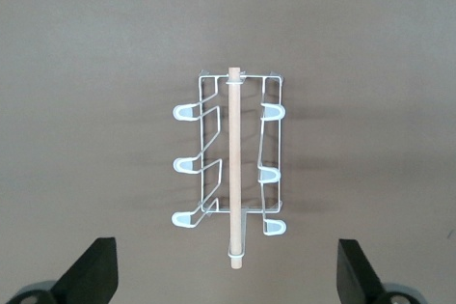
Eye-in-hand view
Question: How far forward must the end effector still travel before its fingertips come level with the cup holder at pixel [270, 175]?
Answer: Along the tool axis, the cup holder at pixel [270, 175] sits beyond the tool tip by 11.8in.

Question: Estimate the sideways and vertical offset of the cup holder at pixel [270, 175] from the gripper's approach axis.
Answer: To line the gripper up with the cup holder at pixel [270, 175] in its own frame, it should move 1.3in right and 1.3in down.

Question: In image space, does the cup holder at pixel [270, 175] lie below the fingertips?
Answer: No.

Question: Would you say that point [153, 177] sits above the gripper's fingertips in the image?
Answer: Yes.

